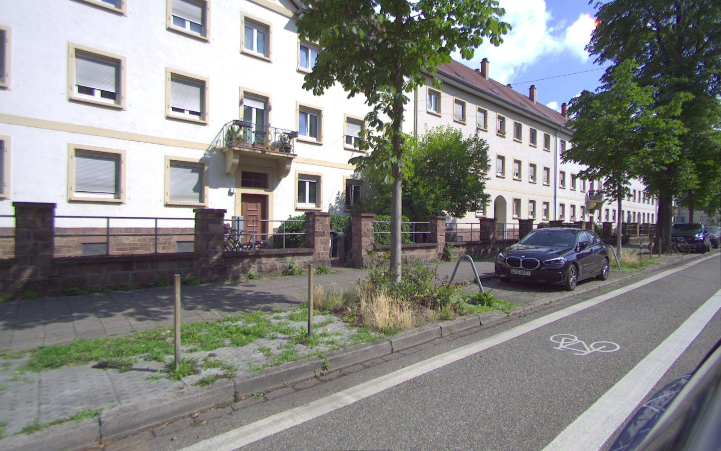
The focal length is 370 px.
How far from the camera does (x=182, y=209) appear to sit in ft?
44.3

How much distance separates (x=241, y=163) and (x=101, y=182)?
472 cm

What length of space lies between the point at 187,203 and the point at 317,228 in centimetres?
624

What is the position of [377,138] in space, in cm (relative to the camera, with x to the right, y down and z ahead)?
(33, -123, 573)

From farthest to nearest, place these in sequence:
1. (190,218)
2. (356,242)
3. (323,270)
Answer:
(356,242) > (323,270) > (190,218)

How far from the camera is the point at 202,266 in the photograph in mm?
8054

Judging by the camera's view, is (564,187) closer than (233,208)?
No

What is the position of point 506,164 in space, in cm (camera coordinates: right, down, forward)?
(1154, -415, 2848)

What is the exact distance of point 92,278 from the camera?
266 inches

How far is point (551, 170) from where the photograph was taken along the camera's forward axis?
111ft

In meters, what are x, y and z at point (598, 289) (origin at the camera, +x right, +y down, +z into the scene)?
(5.90, 1.61, 9.06)

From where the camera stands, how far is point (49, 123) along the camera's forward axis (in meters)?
11.1

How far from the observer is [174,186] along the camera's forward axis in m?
13.5

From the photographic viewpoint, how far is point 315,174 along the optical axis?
17193mm

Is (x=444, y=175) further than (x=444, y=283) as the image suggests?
Yes

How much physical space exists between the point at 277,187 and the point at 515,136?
69.8 ft

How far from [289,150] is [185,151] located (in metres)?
4.24

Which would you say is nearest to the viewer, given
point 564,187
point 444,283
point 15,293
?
point 15,293

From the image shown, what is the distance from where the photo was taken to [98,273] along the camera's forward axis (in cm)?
685

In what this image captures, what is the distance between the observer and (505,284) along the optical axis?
950cm

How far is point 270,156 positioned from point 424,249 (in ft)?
23.9

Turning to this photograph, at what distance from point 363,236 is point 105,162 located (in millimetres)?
8712

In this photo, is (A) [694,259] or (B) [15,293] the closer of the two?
(B) [15,293]
